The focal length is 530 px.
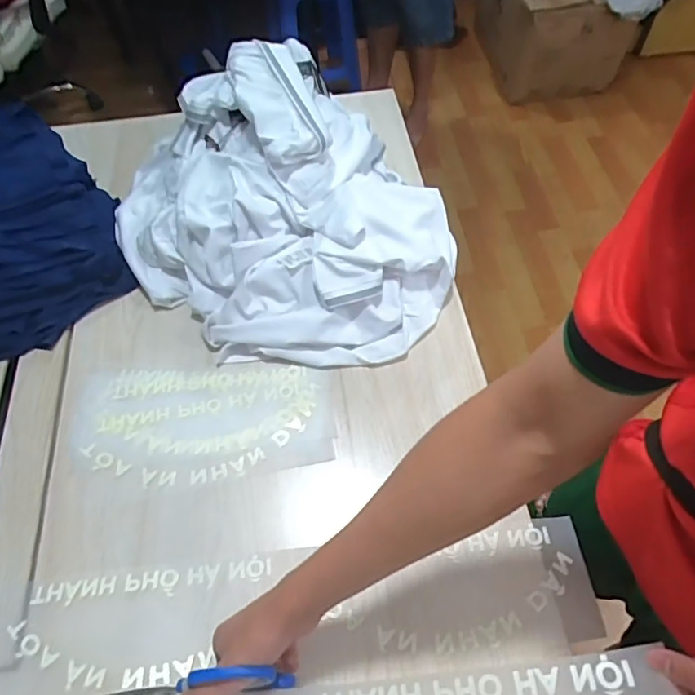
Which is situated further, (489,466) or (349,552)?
(349,552)

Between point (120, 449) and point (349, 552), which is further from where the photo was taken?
point (120, 449)

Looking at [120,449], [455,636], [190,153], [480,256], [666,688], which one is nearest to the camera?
[666,688]

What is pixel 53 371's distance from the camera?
2.230 ft

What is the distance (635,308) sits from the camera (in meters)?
0.241

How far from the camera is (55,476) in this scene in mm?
608

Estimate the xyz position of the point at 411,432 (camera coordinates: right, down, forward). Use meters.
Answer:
(0.075, 0.100, 0.624)

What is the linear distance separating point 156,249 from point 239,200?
0.145 m

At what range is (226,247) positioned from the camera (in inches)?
26.49

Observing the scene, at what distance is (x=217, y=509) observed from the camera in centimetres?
57.9

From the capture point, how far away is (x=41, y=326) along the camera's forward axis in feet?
2.267

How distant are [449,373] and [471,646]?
29.8cm

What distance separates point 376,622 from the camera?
1.707 ft

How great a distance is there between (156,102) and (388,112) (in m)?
1.832

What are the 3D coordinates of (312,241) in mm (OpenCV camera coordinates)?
(-46, -137, 686)

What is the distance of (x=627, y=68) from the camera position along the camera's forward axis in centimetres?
235.8

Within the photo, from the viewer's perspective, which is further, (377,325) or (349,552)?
(377,325)

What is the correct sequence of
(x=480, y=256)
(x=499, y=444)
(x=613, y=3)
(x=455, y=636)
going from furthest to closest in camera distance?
(x=613, y=3)
(x=480, y=256)
(x=455, y=636)
(x=499, y=444)

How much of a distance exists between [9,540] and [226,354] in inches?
12.27

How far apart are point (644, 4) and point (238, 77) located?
7.039ft

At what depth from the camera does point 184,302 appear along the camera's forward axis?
0.721 meters

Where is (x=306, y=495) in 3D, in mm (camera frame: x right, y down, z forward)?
(-46, 166, 594)

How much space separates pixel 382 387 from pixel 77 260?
1.464 feet
